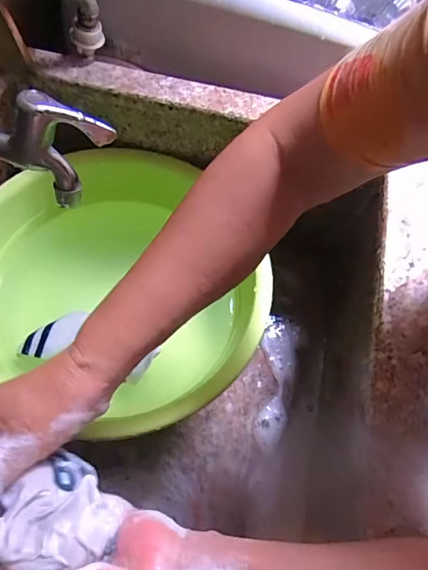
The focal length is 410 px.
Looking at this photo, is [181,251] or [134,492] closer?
[181,251]

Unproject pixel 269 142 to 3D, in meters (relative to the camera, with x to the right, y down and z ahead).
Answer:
(0.037, -0.098, 0.292)

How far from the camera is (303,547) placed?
0.239 m

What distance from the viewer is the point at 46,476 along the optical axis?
25.0 centimetres

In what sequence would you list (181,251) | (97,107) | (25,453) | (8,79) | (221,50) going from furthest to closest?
(221,50) → (97,107) → (8,79) → (181,251) → (25,453)

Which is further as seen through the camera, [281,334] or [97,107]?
[281,334]

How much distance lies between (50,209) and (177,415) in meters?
0.320

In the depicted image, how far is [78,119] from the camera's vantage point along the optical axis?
0.294 meters

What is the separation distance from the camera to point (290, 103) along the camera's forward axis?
301 millimetres

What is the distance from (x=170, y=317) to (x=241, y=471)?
0.279 metres

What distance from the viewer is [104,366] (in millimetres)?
266

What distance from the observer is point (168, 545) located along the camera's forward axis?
228 mm

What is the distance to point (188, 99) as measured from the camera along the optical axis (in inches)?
17.38

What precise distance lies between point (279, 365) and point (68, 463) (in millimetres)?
332

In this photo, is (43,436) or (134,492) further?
(134,492)

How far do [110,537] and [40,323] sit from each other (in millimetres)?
356

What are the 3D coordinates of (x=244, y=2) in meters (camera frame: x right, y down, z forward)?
(0.030, -0.296, 0.448)

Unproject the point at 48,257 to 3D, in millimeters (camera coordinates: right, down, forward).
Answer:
(-227, -36, 540)

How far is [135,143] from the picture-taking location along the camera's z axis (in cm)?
51.0

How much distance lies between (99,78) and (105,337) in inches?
12.49

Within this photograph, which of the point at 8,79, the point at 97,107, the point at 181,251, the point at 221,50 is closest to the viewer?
the point at 181,251

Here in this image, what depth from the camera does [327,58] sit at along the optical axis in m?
0.605

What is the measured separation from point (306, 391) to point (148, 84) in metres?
0.405
